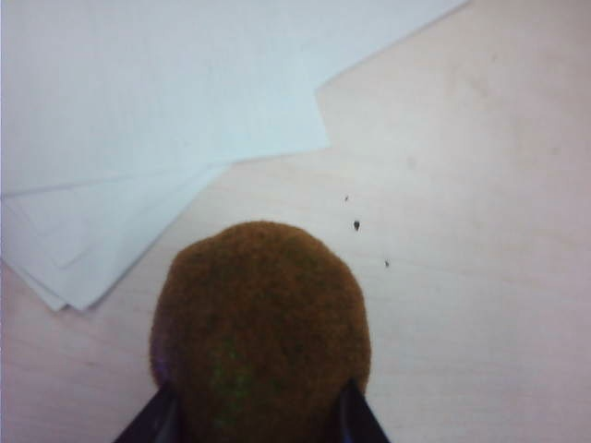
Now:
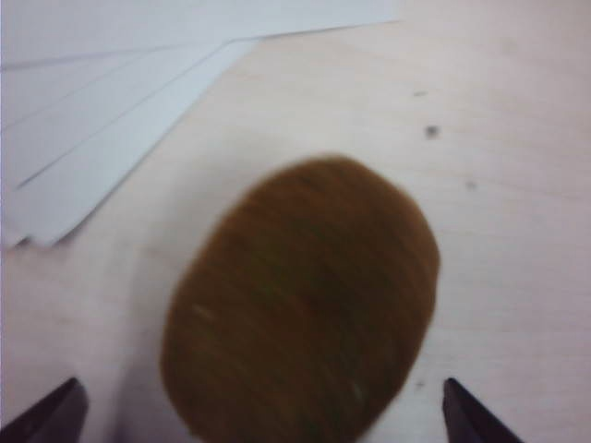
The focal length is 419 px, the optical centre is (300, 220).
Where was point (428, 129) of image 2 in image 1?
[355, 223]
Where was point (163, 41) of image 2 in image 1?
[168, 167]
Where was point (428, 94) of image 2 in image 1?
[355, 198]
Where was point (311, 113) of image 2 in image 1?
[270, 213]
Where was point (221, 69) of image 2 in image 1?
[207, 185]
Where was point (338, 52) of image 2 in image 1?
[290, 171]
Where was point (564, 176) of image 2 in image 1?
[458, 255]
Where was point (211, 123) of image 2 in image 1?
[198, 222]
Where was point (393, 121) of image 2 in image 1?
[330, 218]
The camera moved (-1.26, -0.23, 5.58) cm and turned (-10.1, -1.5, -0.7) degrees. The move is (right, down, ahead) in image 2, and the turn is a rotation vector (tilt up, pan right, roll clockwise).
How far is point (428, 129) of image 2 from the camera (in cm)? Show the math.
Match in image 1: (355, 223)
Lens distortion: small
Corrected for the turn = (355, 223) rotated by (10.1, 1.5, 0.7) degrees = (368, 149)
Shift in x = 368 - 428 = -60 px
Pixels from centre = 368 - 300 = 68 px
Depth = (focal length · move right - pixels from centre · move ahead) / shift = (419 · (-1.26) - 68 · 5.58) / (-60) = (-527.94 - 379.44) / (-60) = -907.38 / (-60) = 15.1 cm
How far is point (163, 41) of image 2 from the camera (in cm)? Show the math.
Match in image 1: (168, 167)
Lens distortion: small
Corrected for the turn = (168, 167) rotated by (10.1, 1.5, 0.7) degrees = (176, 89)
Shift in y = 89 - 41 = 48 px
Pixels from centre = 89 - 220 = -131 px
Depth = (focal length · move down - pixels from centre · move ahead) / shift = (419 · (-0.23) - (-131) · 5.58) / 48 = (-96.37 - (-730.98)) / 48 = 634.61 / 48 = 13.2 cm
